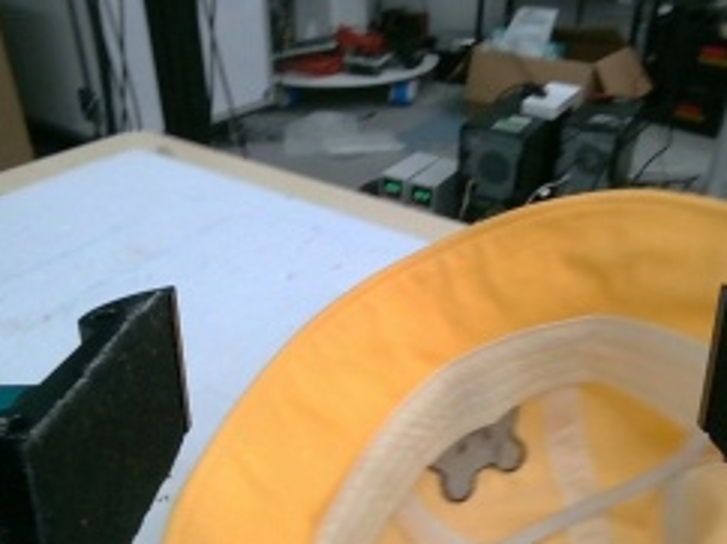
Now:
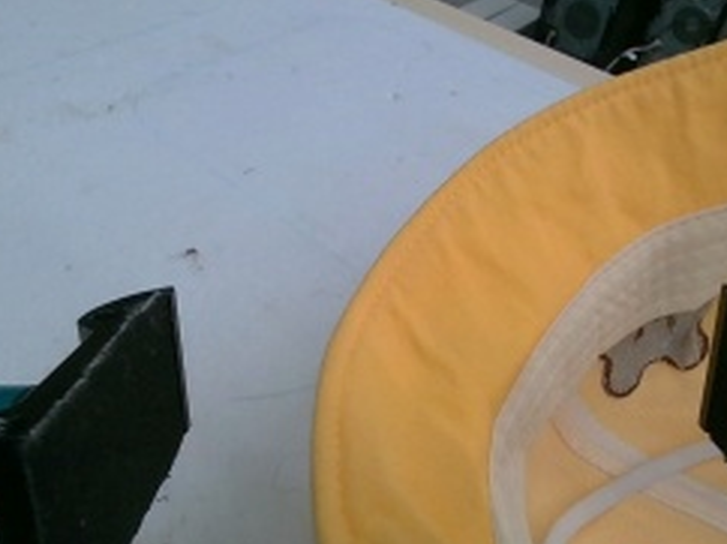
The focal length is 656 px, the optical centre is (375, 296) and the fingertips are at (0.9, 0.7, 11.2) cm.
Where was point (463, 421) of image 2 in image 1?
[284, 531]
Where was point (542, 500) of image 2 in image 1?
out of view
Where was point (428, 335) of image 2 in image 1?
[258, 470]
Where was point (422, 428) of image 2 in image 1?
[251, 540]
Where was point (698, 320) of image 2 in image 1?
[507, 429]
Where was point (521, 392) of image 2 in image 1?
[341, 505]
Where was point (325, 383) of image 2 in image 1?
[176, 514]
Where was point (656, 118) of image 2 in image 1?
[429, 286]
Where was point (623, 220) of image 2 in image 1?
[415, 364]
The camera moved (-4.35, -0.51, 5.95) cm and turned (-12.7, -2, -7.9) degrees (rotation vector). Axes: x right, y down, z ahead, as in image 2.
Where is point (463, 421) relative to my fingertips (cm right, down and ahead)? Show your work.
Same point in image 1: (284, 531)
Lens distortion: small
Without the rotation = (284, 531) rotated by (12.7, 2, 7.9) degrees = (291, 364)
Shift in x = 291 - 463 = -172 px
Pixels from centre = 291 - 375 = -84 px
Depth = (focal length * move right - pixels from centre * move ahead) / shift = (656 * (-4.35) - (-84) * 5.95) / (-172) = (-2853.6 - (-499.8)) / (-172) = -2353.8 / (-172) = 13.7 cm
Right of the camera = (x - centre x) * depth / focal length = (463 - 375) * 13.7 / 656 = 1.8 cm
Down from the camera = (y - centre y) * depth / focal length = (421 - 296) * 13.7 / 656 = 2.6 cm
Offset = (right, down, depth) - fingertips = (1.8, 2.6, 13.7) - (0.9, 0.7, 11.2) = (0.9, 1.9, 2.5) cm
If I closed now, would that point be between the fingertips? no
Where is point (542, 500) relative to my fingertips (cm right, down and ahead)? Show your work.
Same point in image 1: out of view, so can't triangulate
Depth by eye: about 18.8 cm
Right of the camera = (x - centre x) * depth / focal length = (542 - 375) * 18.8 / 656 = 4.8 cm
Down from the camera = (y - centre y) * depth / focal length = (500 - 296) * 18.8 / 656 = 5.8 cm
Offset = (right, down, depth) - fingertips = (4.8, 5.8, 18.8) - (0.9, 0.7, 11.2) = (3.9, 5.1, 7.6) cm
If I closed now, would that point be between the fingertips? no
